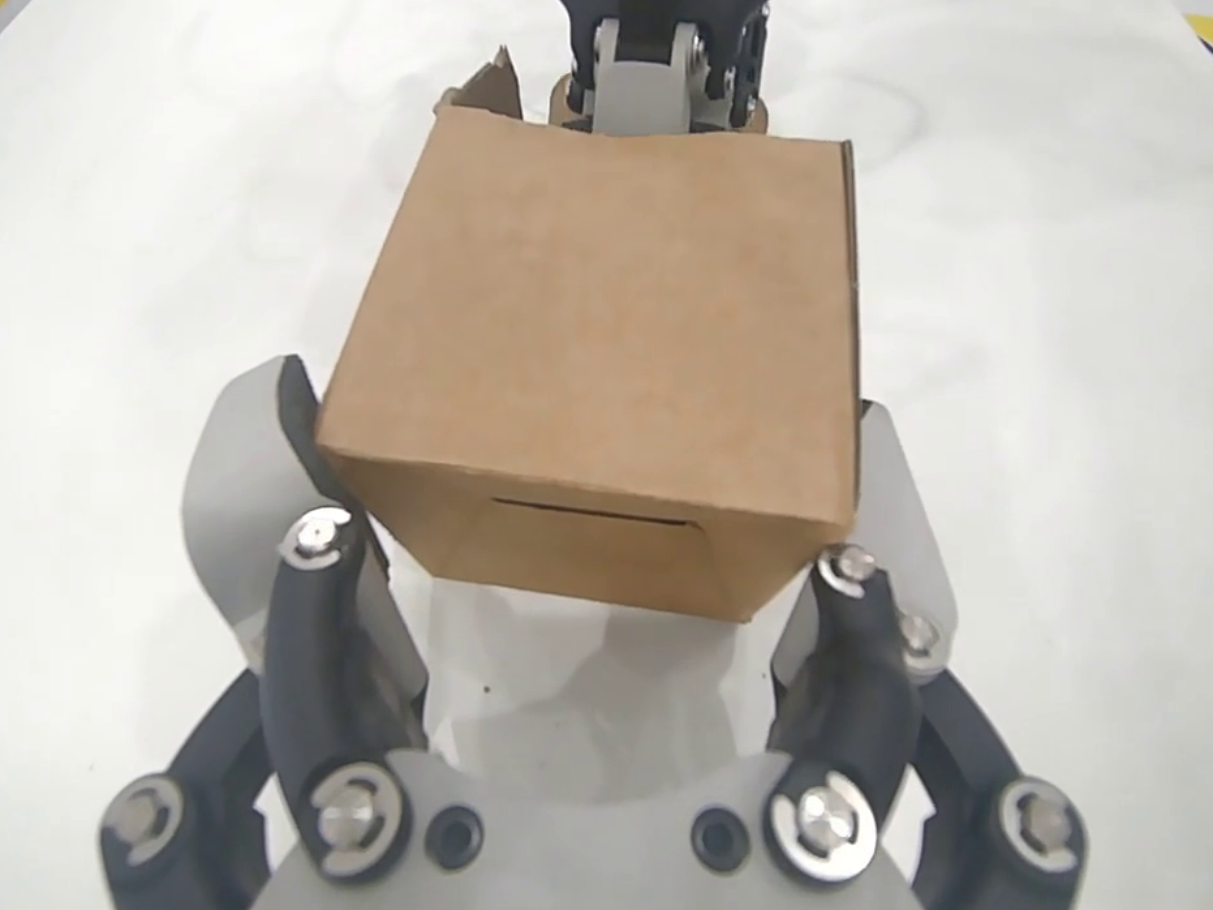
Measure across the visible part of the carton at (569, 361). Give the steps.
Physical span ≈ 7.9 cm
Endpoints: (345, 341), (858, 388)
Span in pixels = √((858 − 345)² + (388 − 341)²) = 515 px
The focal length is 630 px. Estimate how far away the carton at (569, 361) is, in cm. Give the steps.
Depth = focal length × physical span / span in pixels = 630 × 7.9 / 515 = 9.7 cm
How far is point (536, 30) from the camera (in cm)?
27.7
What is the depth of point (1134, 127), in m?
0.242
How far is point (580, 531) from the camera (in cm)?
10.5
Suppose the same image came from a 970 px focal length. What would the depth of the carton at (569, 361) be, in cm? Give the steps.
Depth = focal length × physical span / span in pixels = 970 × 7.9 / 515 = 14.9 cm
